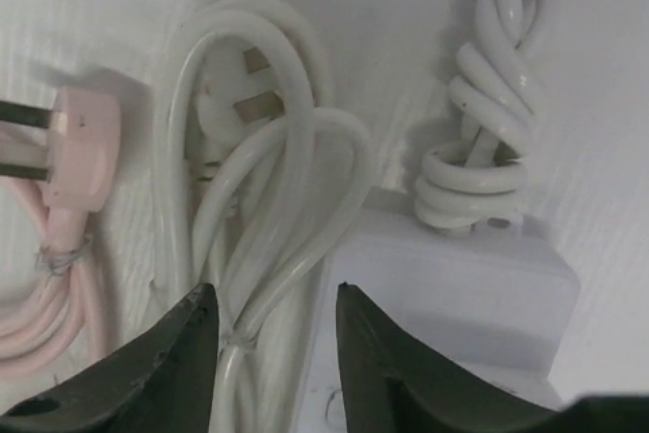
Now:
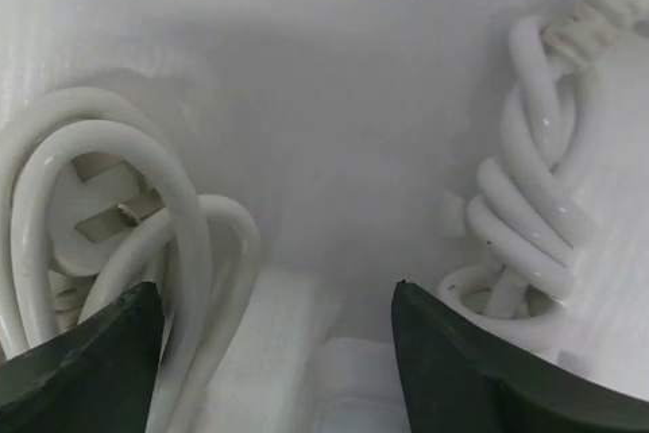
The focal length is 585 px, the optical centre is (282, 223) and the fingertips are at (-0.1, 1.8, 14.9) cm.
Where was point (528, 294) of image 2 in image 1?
[496, 155]
